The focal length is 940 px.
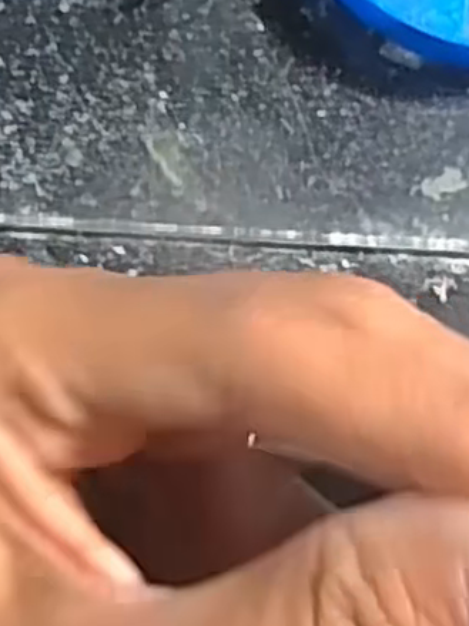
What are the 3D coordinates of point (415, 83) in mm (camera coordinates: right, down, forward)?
(35, -45, 185)

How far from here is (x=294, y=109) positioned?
0.185 meters

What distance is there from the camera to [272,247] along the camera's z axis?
185 millimetres

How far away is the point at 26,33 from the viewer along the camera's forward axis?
18.7 cm

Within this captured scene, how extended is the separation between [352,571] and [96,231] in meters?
0.108

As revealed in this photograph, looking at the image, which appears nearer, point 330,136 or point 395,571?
point 395,571

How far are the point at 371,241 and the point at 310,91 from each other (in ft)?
0.104

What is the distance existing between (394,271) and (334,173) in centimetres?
2.2

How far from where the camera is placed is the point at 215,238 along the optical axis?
0.185 metres

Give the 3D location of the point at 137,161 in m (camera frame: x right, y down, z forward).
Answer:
(-0.019, -0.030, 0.185)

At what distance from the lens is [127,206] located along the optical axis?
185mm

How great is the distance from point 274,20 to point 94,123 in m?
0.041

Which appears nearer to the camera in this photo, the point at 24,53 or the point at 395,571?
the point at 395,571

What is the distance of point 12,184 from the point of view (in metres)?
0.185

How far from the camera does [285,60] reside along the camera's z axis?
0.602 feet

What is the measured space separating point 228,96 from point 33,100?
4.0 cm

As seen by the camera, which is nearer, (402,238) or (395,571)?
(395,571)

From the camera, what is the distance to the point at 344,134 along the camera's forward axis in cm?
18.5

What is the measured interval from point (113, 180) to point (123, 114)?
0.014m

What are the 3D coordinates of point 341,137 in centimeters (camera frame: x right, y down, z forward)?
(2.1, -3.5, 18.5)

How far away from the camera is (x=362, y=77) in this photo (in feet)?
0.606
